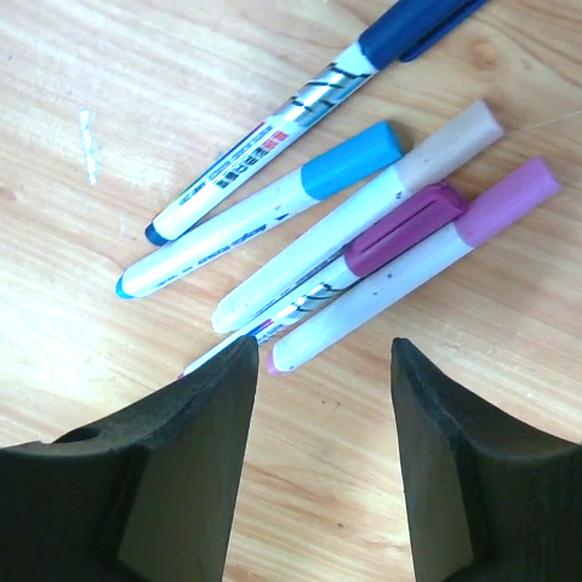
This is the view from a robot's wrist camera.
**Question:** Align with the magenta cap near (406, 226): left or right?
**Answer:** Right

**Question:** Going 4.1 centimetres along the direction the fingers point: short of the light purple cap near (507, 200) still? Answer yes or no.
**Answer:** No

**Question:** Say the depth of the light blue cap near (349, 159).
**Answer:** 14.0 centimetres

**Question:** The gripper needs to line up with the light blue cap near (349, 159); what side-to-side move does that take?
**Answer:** Right by 0.8 centimetres

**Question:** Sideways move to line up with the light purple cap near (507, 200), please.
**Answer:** Right by 5.4 centimetres

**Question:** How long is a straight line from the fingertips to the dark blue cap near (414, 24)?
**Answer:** 9.5 centimetres

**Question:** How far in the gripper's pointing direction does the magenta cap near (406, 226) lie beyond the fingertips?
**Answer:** 2.8 centimetres

